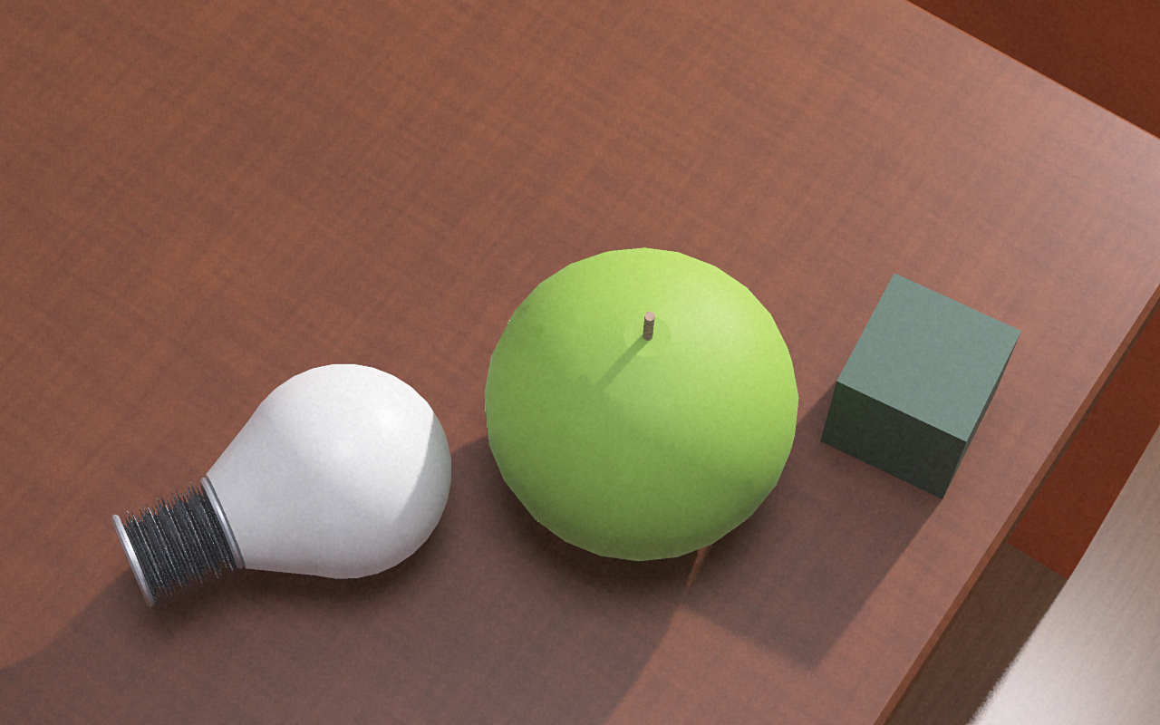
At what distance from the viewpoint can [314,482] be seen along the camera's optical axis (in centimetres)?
53.9

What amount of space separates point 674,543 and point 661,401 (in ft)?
0.133

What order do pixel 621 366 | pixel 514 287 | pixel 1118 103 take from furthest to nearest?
1. pixel 1118 103
2. pixel 514 287
3. pixel 621 366

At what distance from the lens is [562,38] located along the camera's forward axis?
2.173 feet

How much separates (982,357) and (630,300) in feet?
0.328

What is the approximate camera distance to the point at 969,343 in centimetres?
57.6

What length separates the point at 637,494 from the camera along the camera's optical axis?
53.2cm

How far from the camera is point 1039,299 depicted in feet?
2.049

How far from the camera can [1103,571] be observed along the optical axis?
145.4 cm

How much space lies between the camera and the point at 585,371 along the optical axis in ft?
1.742

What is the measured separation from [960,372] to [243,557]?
0.189m

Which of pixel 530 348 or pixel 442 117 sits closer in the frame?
pixel 530 348

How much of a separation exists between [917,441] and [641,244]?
104 mm

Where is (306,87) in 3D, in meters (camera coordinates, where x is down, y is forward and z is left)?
(-0.081, 0.652, 0.081)

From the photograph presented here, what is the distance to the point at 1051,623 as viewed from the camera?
1.437m

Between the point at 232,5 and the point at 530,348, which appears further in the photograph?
the point at 232,5

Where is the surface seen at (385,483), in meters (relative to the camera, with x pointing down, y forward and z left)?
(0.030, 0.541, 0.048)
